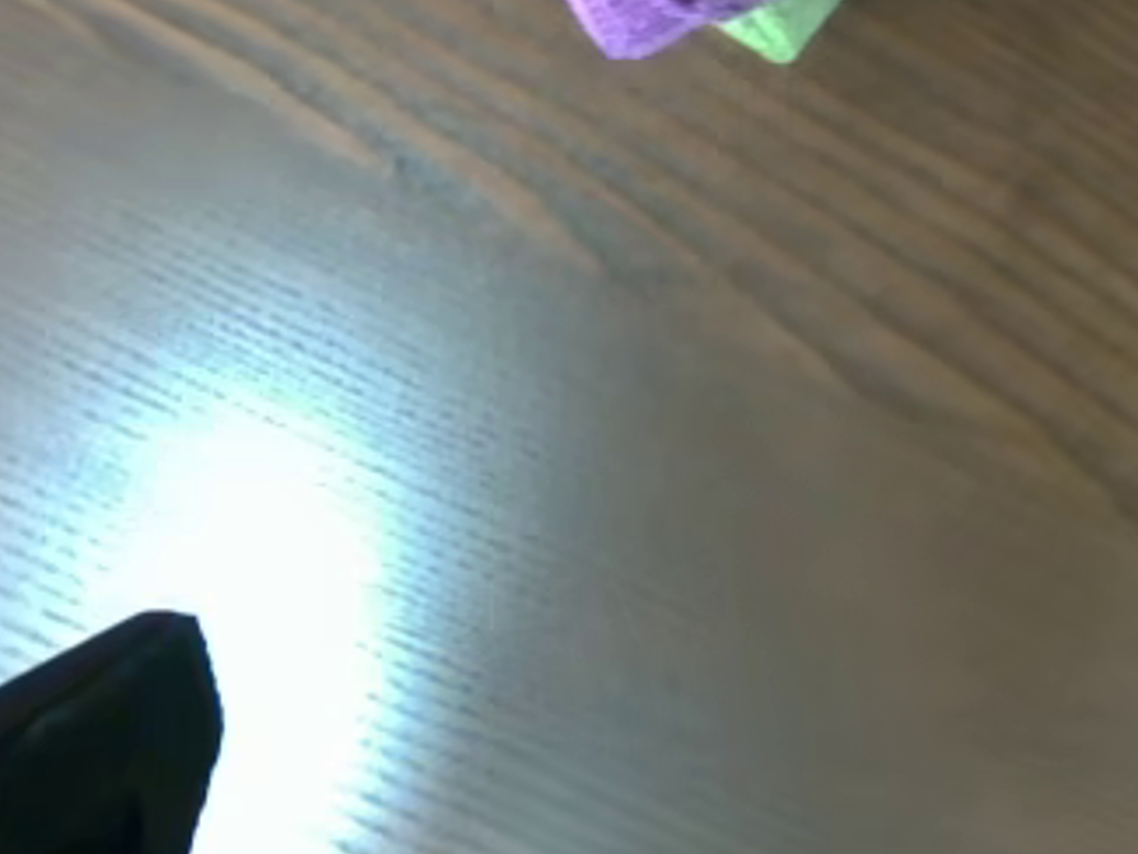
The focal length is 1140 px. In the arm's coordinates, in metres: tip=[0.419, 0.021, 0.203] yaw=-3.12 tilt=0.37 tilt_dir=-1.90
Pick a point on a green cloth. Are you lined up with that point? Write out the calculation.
Green cloth: at (782, 22)
Spot straight below the gripper: (616, 309)
Offset right in the image ≈ 0.036 m
Offset up in the image ≈ 0.072 m
Image right, in the arm's axes = (cos(yaw), sin(yaw)) = (cos(-3.12), sin(-3.12)) = (-1.000, -0.022)
Image up, in the arm's axes = (-sin(yaw), cos(yaw)) = (0.022, -1.000)
Move = offset right * image right + offset up * image up = 0.036 * (-1.000, -0.022) + 0.072 * (0.022, -1.000) = (-0.034, -0.073) m
Target = tip + move = (0.419, 0.021) + (-0.034, -0.073) = (0.385, -0.052) m
Length of the move = sqrt((-0.034)^2 + (-0.073)^2) = 0.081 m
Lined up (within 0.02 m)? 0.081 >= 0.02, so no
